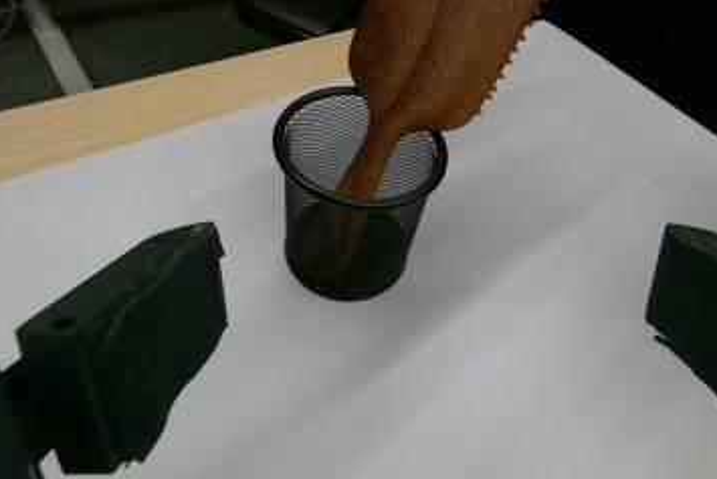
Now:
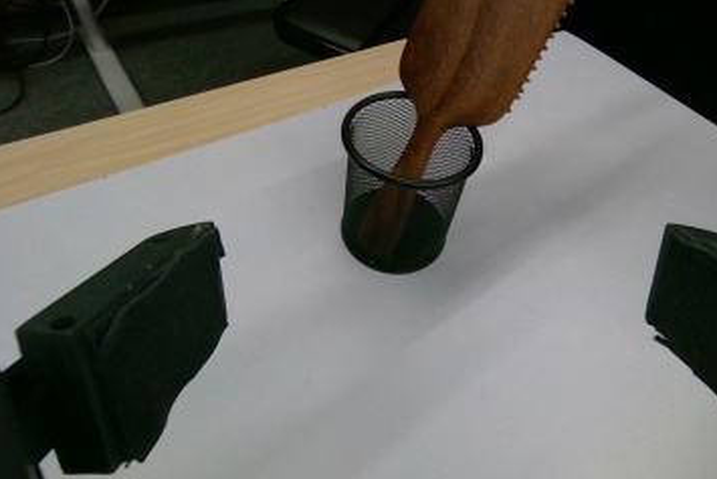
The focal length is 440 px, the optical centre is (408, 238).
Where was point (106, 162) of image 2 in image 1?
[4, 164]
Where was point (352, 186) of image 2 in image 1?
[293, 202]
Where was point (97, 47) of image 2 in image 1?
[43, 26]
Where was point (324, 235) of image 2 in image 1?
[266, 253]
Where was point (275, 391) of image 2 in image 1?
[193, 455]
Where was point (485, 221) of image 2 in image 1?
[454, 235]
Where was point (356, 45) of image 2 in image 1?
[323, 30]
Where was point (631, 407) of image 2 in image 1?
[616, 455]
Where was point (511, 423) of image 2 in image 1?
out of view
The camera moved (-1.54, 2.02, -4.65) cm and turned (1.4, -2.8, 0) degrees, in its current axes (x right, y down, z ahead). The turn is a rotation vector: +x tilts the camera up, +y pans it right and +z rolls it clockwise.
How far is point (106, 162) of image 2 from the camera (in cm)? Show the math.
Match in image 1: (4, 164)
Lens distortion: small
With the camera's turn undone = (4, 164) rotated by (-1.4, 2.8, 0) degrees = (43, 178)
Shift in x = 43 - 106 = -63 px
Pixels from centre = 43 - 408 = -365 px
Depth = (focal length · move right - pixels from centre · move ahead) / shift = (440 · (-1.54) - (-365) · (-4.65)) / (-63) = (-677.6 - 1697.25) / (-63) = -2374.85 / (-63) = 37.7 cm
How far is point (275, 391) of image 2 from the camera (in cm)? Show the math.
Match in image 1: (193, 455)
Lens distortion: small
With the camera's turn undone = (193, 455) rotated by (-1.4, 2.8, 0) degrees = (217, 463)
Shift in y = 463 - 391 = 72 px
Pixels from centre = 463 - 238 = 225 px
Depth = (focal length · move down - pixels from centre · move ahead) / shift = (440 · 2.02 - 225 · (-4.65)) / 72 = (888.8 - (-1046.25)) / 72 = 1935.05 / 72 = 26.9 cm
